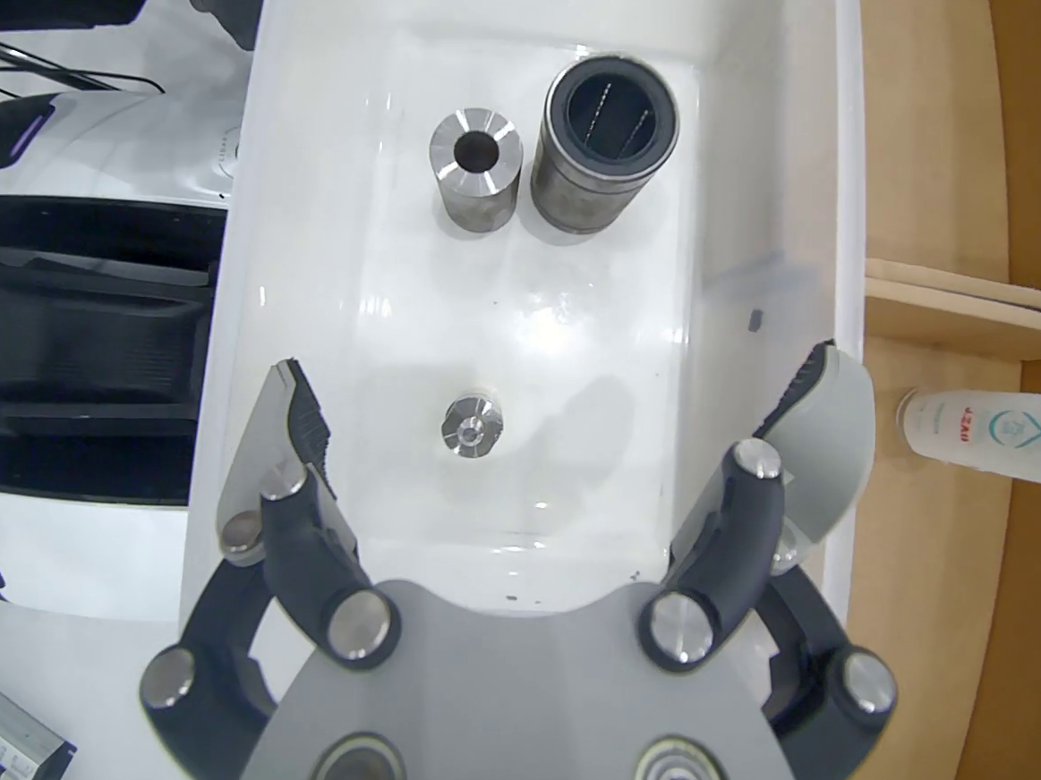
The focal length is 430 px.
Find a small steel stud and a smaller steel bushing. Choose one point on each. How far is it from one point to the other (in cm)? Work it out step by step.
Small steel stud: pixel (470, 424), depth ≈ 16.6 cm
Smaller steel bushing: pixel (478, 168), depth ≈ 18.1 cm
Gap across the image ≈ 10.5 cm
Depth gap = 18.1 - 16.6 = 1.5 cm
Straight-line distance = sqrt(gap across the image^2 + depth gap^2) = sqrt(10.5^2 + 1.5^2) = 10.6 cm
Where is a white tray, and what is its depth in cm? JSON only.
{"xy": [840, 146], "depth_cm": 13.7}
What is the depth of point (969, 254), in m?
0.24
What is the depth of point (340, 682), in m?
0.05
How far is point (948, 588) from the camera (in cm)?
22.9
